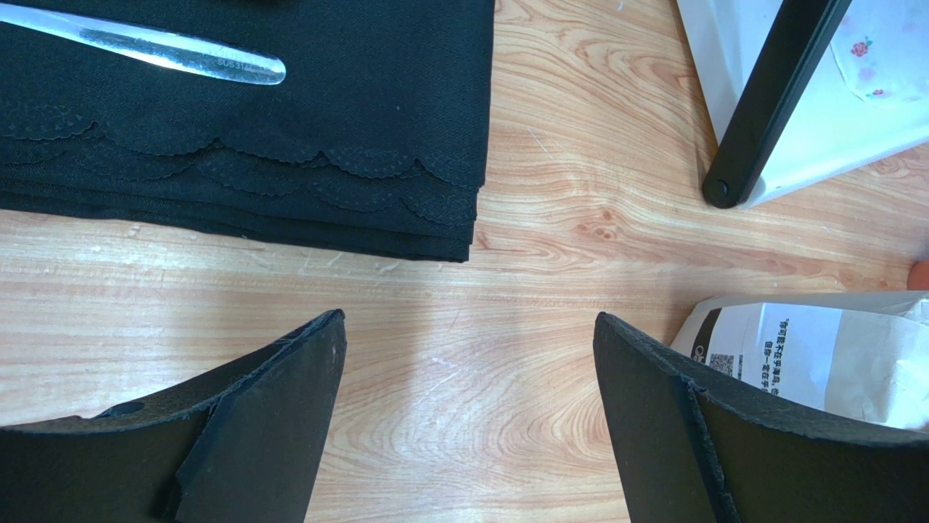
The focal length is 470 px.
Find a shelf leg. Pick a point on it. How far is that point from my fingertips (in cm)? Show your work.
Where the fingertips would meet: at (468, 325), depth ≈ 14.9 cm
Shelf leg: at (763, 110), depth ≈ 25.1 cm
Forward = object depth - fingertip depth = 25.1 - 14.9 = 10.2 cm
Right of the fingertips ≈ 15.8 cm
Down from the fingertips ≈ -10.3 cm
Distance = sqrt(forward^2 + right^2 + down^2) = sqrt(10.2^2 + 15.8^2 + (-10.3)^2) = 21.4 cm
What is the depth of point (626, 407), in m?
0.118
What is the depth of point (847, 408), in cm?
17.2
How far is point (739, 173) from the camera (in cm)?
26.9
